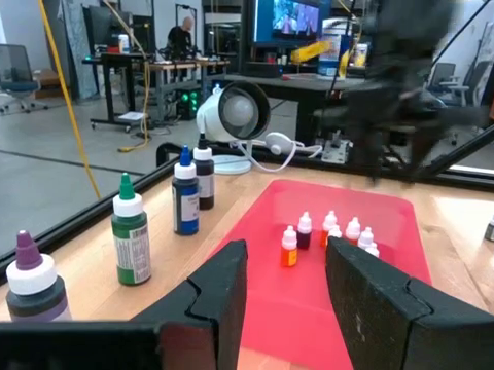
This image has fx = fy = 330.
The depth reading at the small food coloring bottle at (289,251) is three hundred seventy-nine millimetres.
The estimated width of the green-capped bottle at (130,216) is thirty-three millimetres.
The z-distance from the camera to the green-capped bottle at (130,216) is three hundred nineteen millimetres.
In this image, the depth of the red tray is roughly two hundred sixty-three millimetres.
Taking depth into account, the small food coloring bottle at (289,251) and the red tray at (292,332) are one hundred twenty-five millimetres apart.
